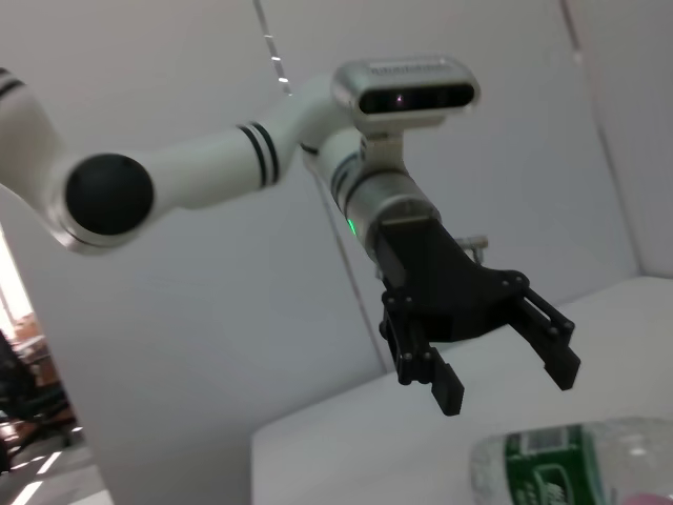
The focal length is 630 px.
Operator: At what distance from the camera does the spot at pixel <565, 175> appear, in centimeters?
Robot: The camera is 92.5 centimeters from the spot at pixel <565, 175>.
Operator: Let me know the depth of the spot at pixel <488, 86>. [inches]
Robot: 35.4 inches.
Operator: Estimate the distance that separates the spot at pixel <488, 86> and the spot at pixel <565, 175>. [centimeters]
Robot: Roughly 17.0 centimeters.
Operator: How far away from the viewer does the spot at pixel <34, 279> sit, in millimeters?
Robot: Somewhere near 844 millimeters.
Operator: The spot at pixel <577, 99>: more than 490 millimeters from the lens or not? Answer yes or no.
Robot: yes
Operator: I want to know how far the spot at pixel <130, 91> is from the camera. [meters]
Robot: It's roughly 0.840 meters from the lens.
